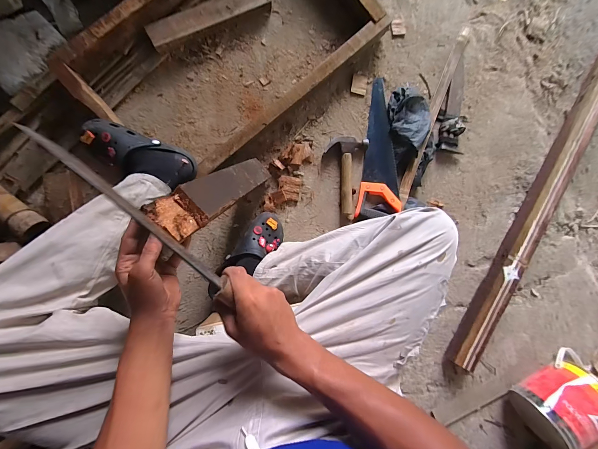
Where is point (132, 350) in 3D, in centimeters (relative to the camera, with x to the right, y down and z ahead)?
(-20.8, 15.6, 32.9)

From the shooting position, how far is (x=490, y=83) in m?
0.78

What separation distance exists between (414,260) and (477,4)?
0.89 meters

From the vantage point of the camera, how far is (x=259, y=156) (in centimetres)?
74.4

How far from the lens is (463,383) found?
0.74m

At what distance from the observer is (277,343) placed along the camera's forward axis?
0.32 metres

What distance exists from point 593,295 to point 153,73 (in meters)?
1.41

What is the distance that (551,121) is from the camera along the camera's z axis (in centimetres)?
81.2

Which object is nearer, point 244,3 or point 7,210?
point 7,210

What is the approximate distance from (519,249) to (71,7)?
1.40 metres

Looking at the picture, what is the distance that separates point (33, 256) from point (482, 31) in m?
1.21

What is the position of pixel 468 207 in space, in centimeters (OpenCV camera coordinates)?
(48.9, -5.0, 76.2)

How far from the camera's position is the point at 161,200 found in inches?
14.82

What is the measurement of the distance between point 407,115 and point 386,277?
51.7cm

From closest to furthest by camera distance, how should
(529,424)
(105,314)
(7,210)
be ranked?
(105,314) → (7,210) → (529,424)

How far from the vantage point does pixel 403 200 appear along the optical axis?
0.73 metres

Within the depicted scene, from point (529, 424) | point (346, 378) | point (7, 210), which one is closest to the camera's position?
point (346, 378)

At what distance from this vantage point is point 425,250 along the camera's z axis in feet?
1.49

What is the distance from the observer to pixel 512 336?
2.485 ft

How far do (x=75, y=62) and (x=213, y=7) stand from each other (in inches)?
14.80

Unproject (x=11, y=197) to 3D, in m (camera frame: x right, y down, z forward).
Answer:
(-0.710, -0.066, 0.655)

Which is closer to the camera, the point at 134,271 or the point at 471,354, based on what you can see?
the point at 134,271

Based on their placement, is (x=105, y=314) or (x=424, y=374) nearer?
(x=105, y=314)
